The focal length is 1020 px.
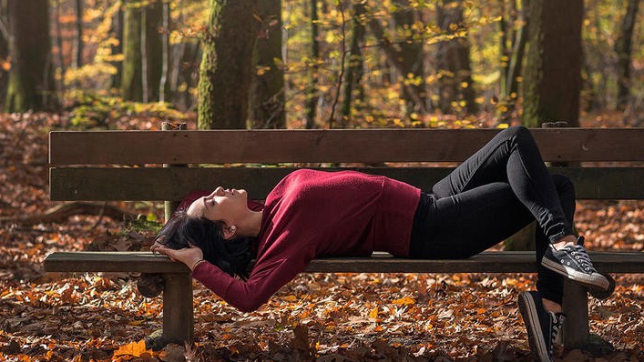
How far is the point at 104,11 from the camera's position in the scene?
59.4 feet

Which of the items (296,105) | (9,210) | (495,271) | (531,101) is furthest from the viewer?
(296,105)

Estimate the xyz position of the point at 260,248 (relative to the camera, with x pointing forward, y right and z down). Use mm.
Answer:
(4745, -286, 313)

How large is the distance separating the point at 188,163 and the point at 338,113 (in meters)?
4.90

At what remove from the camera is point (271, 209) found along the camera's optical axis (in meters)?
4.84

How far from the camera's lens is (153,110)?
13222 mm

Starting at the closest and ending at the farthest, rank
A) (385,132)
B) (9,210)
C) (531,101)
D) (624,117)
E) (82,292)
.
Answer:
(385,132), (82,292), (531,101), (9,210), (624,117)

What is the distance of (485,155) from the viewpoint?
16.2 ft

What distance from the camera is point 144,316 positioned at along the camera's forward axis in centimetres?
601

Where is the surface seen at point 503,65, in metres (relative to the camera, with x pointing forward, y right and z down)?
(12.71, 2.29, -1.47)

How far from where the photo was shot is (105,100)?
42.1ft

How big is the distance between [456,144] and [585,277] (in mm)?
1457

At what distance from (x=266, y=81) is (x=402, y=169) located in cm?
504

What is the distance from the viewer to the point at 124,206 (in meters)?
9.90

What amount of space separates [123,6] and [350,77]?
7.84m

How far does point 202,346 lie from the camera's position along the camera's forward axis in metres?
5.16

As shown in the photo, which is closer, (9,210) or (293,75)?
(9,210)

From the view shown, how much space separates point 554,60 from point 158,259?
14.2ft

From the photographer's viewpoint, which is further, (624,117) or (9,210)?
(624,117)

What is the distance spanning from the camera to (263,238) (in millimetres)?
4769

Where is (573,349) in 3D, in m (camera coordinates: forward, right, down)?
(4.97, 1.23, 0.83)

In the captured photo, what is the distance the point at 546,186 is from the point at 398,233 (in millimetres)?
727

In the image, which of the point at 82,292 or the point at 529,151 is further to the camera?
the point at 82,292
